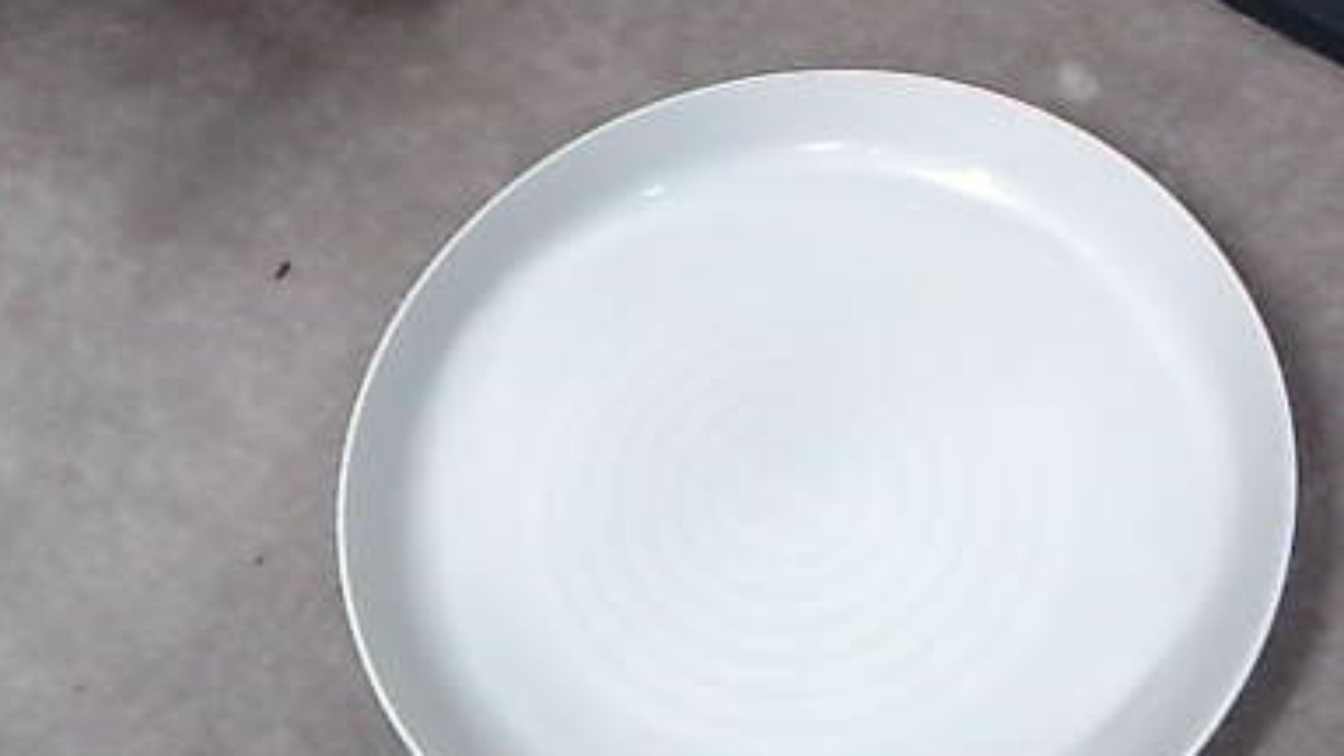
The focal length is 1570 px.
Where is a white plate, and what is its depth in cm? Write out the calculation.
Position in the image: (820, 463)
Opposite edges: (341, 504), (1293, 504)
Size in the image = 1293 − 341 = 952 px
True size ≈ 18.4 cm
Depth = focal length × true size / size in the image = 1570 × 18.4 / 952 = 30.3 cm
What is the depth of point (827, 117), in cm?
35.1
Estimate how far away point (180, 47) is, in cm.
43.5
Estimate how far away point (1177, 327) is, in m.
0.312
